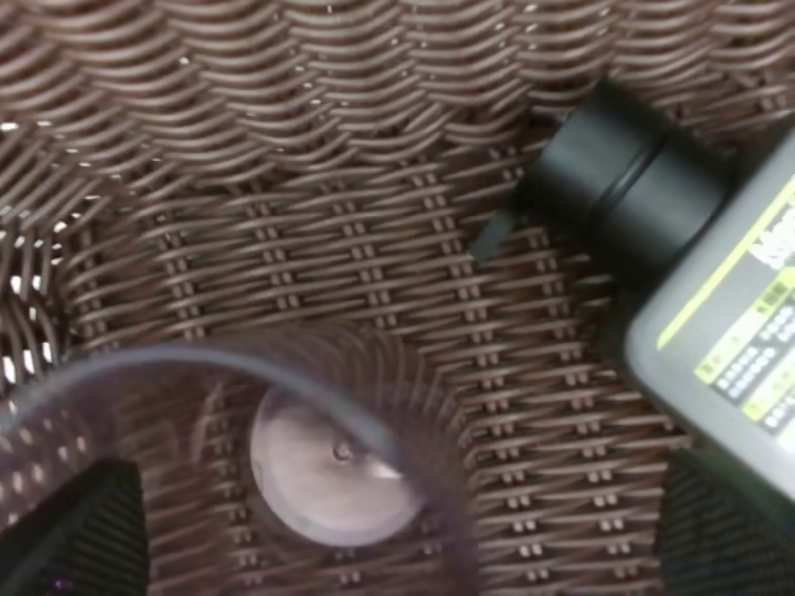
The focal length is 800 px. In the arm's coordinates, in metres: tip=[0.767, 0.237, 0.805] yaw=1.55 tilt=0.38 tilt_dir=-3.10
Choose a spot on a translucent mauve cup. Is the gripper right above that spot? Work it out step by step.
Translucent mauve cup: pixel (334, 462)
Where the gripper would land: (399, 399)
Offset right in the picture ≈ -0.017 m
Offset up in the picture ≈ -0.015 m
Picture right, in the arm's axes = (cos(yaw), sin(yaw)) = (cos(1.55), sin(1.55)) = (0.021, 1.000)
Picture up, in the arm's axes = (-sin(yaw), cos(yaw)) = (-1.000, 0.021)
Move = offset right × picture right + offset up × picture up = -0.017 × (0.021, 1.000) + (-0.015) × (-1.000, 0.021) = (0.015, -0.017) m
Goal = tip + move = (0.767, 0.237) + (0.015, -0.017) = (0.782, 0.220) m
Length of the move = √(0.015² + (-0.017)²) = 0.023 m
Lined up (within 0.02 m)? 0.023 ≥ 0.02, so no
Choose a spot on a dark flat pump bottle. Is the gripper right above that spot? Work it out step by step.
Dark flat pump bottle: pixel (721, 319)
Where the gripper would land: (399, 399)
Offset right in the picture ≈ 0.058 m
Offset up in the picture ≈ 0.023 m
Picture right, in the arm's axes = (cos(yaw), sin(yaw)) = (cos(1.55), sin(1.55)) = (0.021, 1.000)
Picture up, in the arm's axes = (-sin(yaw), cos(yaw)) = (-1.000, 0.021)
Move = offset right × picture right + offset up × picture up = 0.058 × (0.021, 1.000) + 0.023 × (-1.000, 0.021) = (-0.022, 0.058) m
Goal = tip + move = (0.767, 0.237) + (-0.022, 0.058) = (0.745, 0.295) m
Length of the move = √((-0.022)² + 0.058²) = 0.062 m
Lined up (within 0.02 m)? 0.062 ≥ 0.02, so no
